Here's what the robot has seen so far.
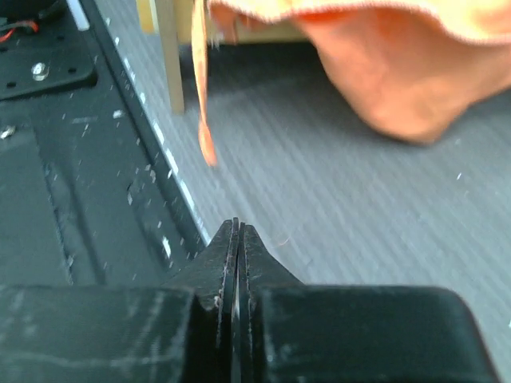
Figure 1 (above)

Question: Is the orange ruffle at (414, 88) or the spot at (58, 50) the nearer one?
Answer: the orange ruffle at (414, 88)

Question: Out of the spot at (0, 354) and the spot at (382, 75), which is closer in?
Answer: the spot at (0, 354)

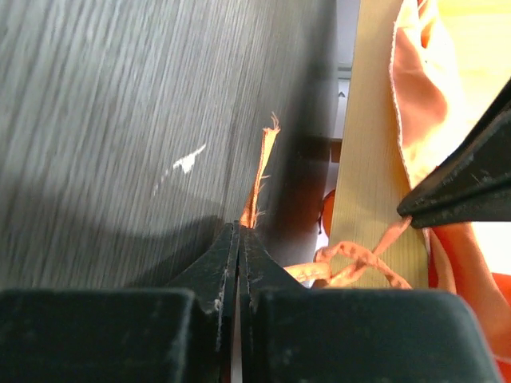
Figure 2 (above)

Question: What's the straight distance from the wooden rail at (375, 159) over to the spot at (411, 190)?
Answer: approximately 42mm

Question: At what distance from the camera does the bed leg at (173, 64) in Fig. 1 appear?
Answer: approximately 219mm

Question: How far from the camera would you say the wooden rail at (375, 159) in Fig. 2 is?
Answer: approximately 220mm

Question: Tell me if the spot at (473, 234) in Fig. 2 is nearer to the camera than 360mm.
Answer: yes

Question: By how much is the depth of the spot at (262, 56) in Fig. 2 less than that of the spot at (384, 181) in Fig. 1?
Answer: 44mm

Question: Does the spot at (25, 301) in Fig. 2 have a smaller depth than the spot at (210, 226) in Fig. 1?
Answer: yes

